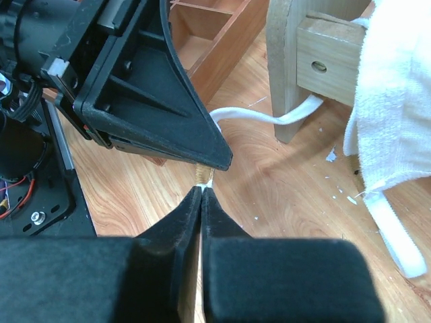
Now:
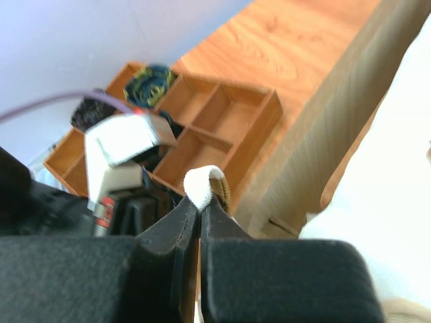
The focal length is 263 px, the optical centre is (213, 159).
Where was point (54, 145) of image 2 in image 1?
out of view
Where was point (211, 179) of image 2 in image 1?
moved
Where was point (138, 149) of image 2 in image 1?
out of view
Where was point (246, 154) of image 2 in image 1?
[243, 34]
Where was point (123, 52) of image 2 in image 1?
out of view
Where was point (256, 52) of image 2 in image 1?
out of view
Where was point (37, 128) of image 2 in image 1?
out of view
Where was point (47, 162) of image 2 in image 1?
out of view
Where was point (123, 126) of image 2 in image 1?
out of view
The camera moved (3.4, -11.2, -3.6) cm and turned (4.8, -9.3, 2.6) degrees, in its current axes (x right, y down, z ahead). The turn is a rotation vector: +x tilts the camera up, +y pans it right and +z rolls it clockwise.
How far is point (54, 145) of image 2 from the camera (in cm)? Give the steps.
In image 1: out of view, so can't triangulate
Depth by eye ≈ 58.7 cm
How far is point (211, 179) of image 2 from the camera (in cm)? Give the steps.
In image 1: it moved, so can't triangulate
Depth by eye ≈ 11.8 cm
